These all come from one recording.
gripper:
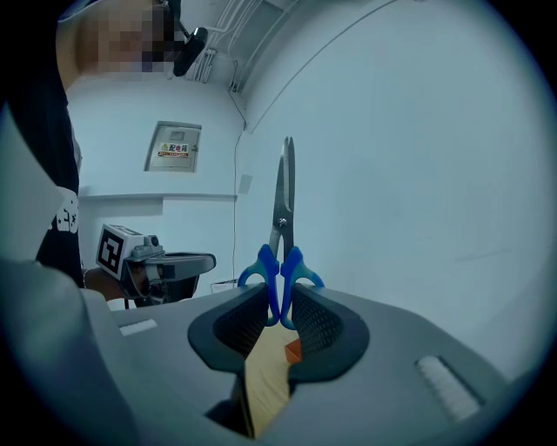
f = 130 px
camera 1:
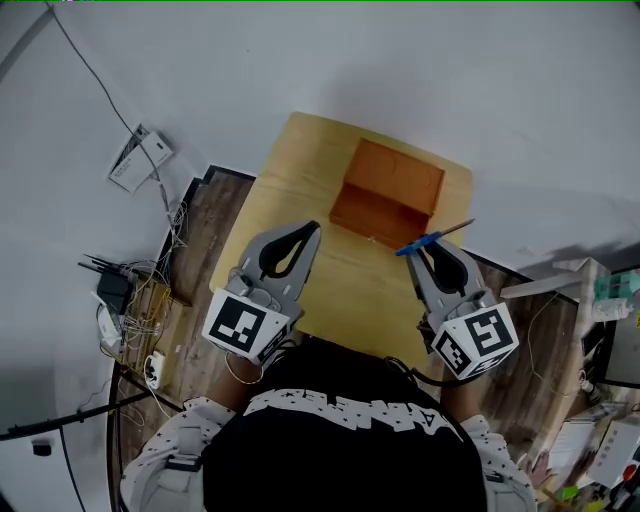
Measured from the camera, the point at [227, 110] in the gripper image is 129.4 centimeters away.
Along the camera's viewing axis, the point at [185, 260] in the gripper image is 16.7 centimeters out.
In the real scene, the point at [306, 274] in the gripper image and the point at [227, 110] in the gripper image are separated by 197.7 centimeters, point to point.
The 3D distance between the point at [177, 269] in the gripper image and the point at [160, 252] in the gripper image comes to 7.2 centimeters.
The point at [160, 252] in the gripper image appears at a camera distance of 18.6 centimeters.
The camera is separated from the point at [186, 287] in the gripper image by 19.4 centimeters.
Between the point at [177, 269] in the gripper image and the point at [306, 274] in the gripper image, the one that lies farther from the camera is the point at [177, 269] in the gripper image.
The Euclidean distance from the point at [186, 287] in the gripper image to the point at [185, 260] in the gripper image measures 7.5 centimeters.
